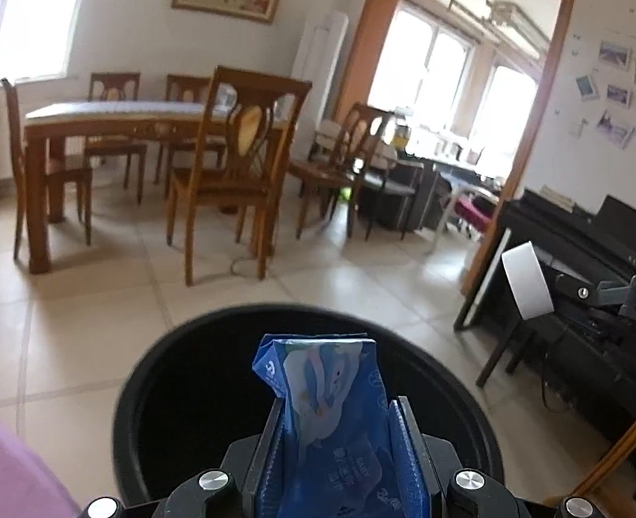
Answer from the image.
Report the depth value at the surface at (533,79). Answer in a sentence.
In this image, the depth of the surface at (533,79) is roughly 12 feet.
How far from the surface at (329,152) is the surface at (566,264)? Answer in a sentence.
Measured point to point, the surface at (566,264) and the surface at (329,152) are 7 feet apart.
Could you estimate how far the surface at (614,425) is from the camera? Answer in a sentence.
From where the picture was taken, the surface at (614,425) is about 4 feet away.
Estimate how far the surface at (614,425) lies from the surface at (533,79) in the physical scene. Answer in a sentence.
The distance from the surface at (533,79) to the surface at (614,425) is 14 feet.
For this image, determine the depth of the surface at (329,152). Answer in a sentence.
From where the picture was taken, the surface at (329,152) is about 10 feet away.
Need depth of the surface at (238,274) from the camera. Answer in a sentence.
The image puts the surface at (238,274) at a depth of 7 feet.
